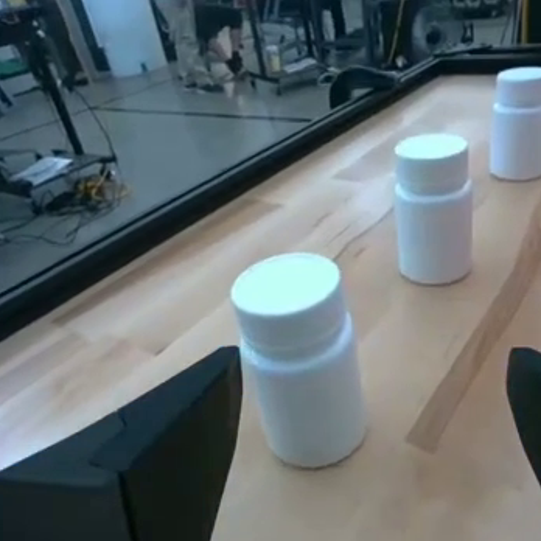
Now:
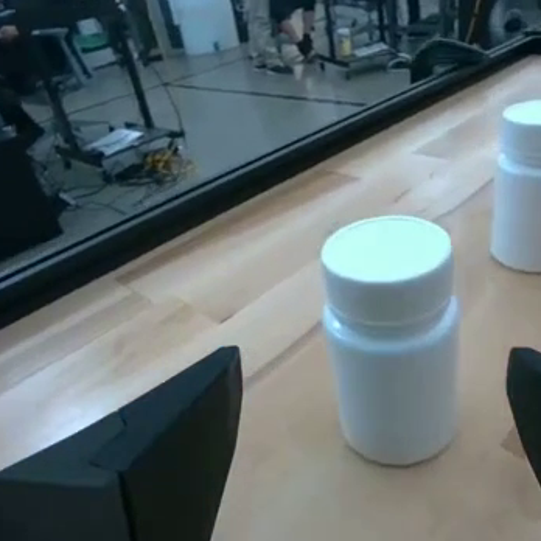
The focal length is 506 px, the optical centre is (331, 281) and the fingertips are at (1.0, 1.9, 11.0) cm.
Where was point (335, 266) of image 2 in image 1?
[241, 303]
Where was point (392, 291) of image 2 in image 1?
[290, 321]
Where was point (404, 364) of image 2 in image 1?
[309, 381]
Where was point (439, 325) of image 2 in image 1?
[335, 345]
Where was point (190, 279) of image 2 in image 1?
[126, 314]
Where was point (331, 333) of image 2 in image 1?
[248, 359]
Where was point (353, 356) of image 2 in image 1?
[267, 378]
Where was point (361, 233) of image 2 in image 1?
[263, 273]
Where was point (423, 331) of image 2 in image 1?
[321, 352]
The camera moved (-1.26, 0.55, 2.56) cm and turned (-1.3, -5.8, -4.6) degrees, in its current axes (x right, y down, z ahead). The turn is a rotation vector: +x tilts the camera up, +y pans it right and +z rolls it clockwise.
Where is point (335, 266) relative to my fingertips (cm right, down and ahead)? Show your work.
Same point in image 1: (241, 303)
Lens distortion: small
Corrected for the turn = (241, 303) rotated by (1.3, 5.8, 4.6) degrees = (292, 286)
Shift in x = 292 − 335 = -43 px
Pixels from centre = 292 − 331 = -39 px
Depth = (focal length × move right − pixels from centre × move ahead) ÷ shift = (506 × (-1.26) − (-39) × 2.56) ÷ (-43) = (-637.56 − (-99.84)) ÷ (-43) = -537.72 ÷ (-43) = 12.5 cm
Right of the camera = (x − centre x) × depth ÷ focal length = (335 − 331) × 12.5 ÷ 506 = 0.1 cm
Down from the camera = (y − centre y) × depth ÷ focal length = (266 − 281) × 12.5 ÷ 506 = -0.4 cm
From the fingertips = (right, down, depth) − fingertips = (0.1, -0.4, 12.5) − (1.0, 1.9, 11.0) = (-0.9, -2.3, 1.5) cm
Is that point where the fingertips would close? no
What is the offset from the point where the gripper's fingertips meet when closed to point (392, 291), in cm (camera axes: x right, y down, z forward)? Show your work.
Same point in image 1: (290, 321)
Lens distortion: small
Corrected for the turn = (290, 321) rotated by (1.3, 5.8, 4.6) degrees = (339, 308)
Shift in x = 339 − 392 = -53 px
Pixels from centre = 339 − 331 = 8 px
Depth = (focal length × move right − pixels from centre × move ahead) ÷ shift = (506 × (-1.26) − 8 × 2.56) ÷ (-53) = (-637.56 − 20.48) ÷ (-53) = -658.04 ÷ (-53) = 12.4 cm
Right of the camera = (x − centre x) × depth ÷ focal length = (392 − 331) × 12.4 ÷ 506 = 1.5 cm
Down from the camera = (y − centre y) × depth ÷ focal length = (291 − 281) × 12.4 ÷ 506 = 0.2 cm
From the fingertips = (right, down, depth) − fingertips = (1.5, 0.2, 12.4) − (1.0, 1.9, 11.0) = (0.5, -1.7, 1.4) cm
Is that point where the fingertips would close? no
